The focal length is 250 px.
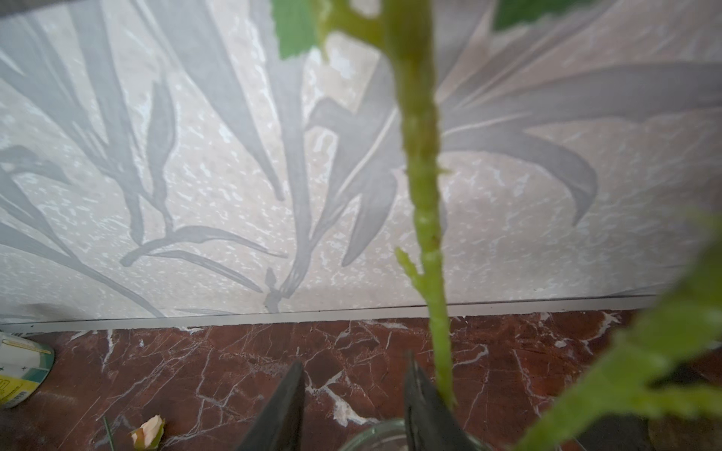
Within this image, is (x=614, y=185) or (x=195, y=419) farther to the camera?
(x=195, y=419)

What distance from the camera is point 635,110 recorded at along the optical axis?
6.56 inches

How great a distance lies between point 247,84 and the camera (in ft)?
0.531

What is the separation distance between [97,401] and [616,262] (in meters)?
0.688

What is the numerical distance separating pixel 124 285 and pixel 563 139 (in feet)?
1.749

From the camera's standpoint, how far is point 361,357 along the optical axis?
12.95 inches

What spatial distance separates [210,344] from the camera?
14.76 inches

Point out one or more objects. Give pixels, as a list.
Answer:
- green stem [422,195]

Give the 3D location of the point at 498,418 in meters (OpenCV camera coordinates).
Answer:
(0.157, 0.190, 0.271)

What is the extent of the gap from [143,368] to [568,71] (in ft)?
1.838

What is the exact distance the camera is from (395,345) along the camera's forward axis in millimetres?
330

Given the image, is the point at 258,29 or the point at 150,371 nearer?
the point at 258,29

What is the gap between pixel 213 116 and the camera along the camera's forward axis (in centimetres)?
17.8

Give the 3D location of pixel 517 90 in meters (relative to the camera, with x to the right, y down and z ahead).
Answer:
(0.104, -0.081, 0.159)

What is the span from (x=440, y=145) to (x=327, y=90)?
0.297 feet

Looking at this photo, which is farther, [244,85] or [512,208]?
[512,208]

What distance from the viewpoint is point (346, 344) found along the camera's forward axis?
0.342 meters

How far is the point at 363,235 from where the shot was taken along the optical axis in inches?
10.68
